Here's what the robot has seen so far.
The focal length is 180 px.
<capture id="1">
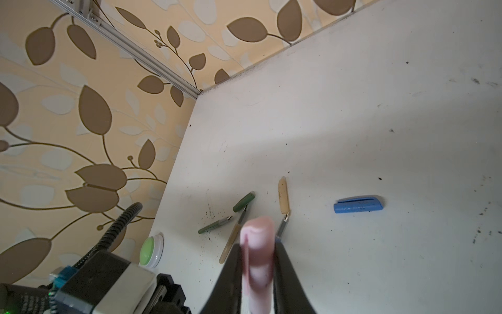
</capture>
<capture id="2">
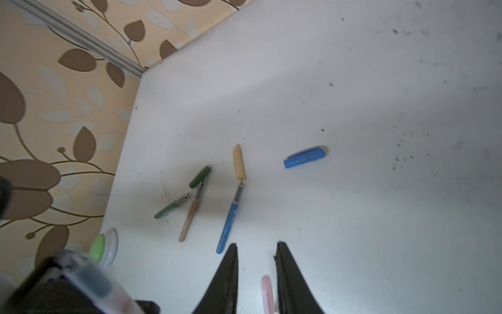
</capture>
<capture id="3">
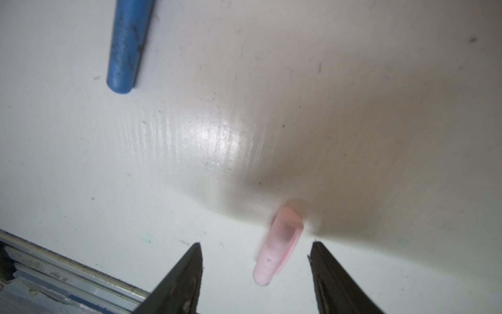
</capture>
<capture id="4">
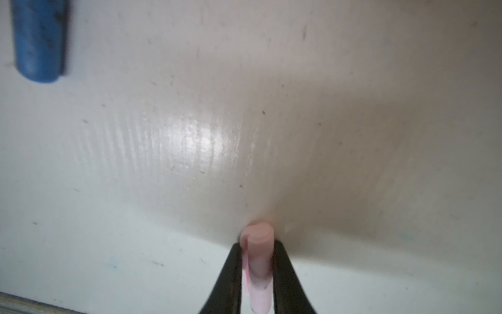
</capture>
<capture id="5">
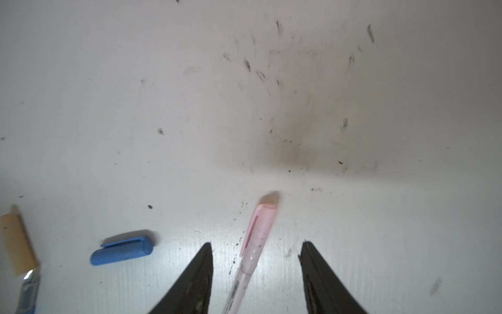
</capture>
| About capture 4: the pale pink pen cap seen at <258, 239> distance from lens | 3 inches |
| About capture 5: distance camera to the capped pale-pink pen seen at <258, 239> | 6 inches |
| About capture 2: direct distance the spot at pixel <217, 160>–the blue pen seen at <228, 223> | 5 inches |
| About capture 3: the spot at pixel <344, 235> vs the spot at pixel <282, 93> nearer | the spot at pixel <282, 93> |
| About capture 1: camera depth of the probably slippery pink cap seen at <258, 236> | 3 inches |
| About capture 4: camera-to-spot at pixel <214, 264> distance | 4 inches |
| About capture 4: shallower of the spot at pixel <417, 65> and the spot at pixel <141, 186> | the spot at pixel <417, 65> |
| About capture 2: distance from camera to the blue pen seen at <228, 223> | 11 inches |
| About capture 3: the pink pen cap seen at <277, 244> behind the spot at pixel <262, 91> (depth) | 1 inch |
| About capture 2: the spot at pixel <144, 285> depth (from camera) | 15 inches |
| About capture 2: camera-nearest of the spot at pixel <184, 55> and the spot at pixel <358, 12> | the spot at pixel <358, 12> |
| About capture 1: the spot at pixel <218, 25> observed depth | 20 inches |
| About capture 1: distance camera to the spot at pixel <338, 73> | 13 inches |
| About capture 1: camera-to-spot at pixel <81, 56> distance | 22 inches |
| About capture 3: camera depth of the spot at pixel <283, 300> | 5 inches |
